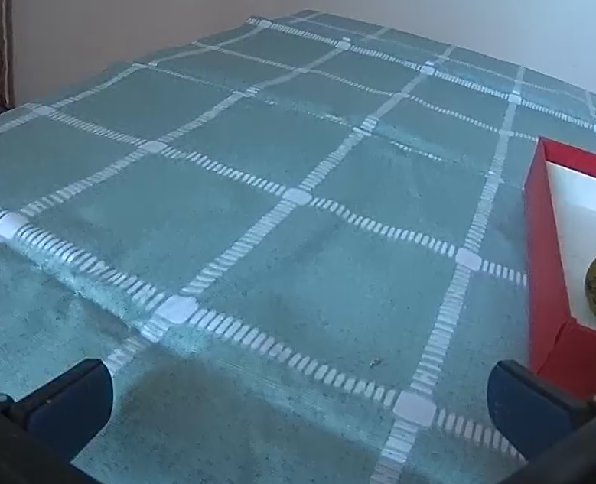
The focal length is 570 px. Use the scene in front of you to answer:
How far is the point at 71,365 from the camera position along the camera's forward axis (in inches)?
6.66

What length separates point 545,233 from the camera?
0.235 metres

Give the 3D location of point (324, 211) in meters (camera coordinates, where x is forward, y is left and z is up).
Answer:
(0.278, -0.013, 0.015)

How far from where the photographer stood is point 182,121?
0.340 m

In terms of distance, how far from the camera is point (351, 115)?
0.388 metres

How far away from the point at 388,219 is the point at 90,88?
0.233 metres

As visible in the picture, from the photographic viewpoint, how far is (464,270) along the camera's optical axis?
0.837ft

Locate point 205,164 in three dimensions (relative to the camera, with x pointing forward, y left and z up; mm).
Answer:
(299, 49, 41)

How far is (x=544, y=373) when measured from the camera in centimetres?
18.5

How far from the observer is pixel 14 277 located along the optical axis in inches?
7.85

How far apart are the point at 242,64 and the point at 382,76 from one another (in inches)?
4.97

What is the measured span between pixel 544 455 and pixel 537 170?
0.248 m

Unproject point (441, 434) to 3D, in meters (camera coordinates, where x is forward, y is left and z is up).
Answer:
(0.171, -0.046, -0.062)

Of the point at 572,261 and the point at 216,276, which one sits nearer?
the point at 216,276

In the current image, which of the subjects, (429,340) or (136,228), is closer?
(429,340)

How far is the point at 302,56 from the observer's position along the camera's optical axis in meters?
0.502

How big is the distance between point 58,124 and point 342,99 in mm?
207

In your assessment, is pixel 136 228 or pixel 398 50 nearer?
pixel 136 228

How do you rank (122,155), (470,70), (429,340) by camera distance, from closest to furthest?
1. (429,340)
2. (122,155)
3. (470,70)

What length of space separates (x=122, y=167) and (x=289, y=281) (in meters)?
0.118

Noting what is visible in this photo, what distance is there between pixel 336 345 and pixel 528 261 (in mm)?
124

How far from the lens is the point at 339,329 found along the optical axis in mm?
208

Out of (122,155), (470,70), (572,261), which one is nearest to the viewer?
(572,261)
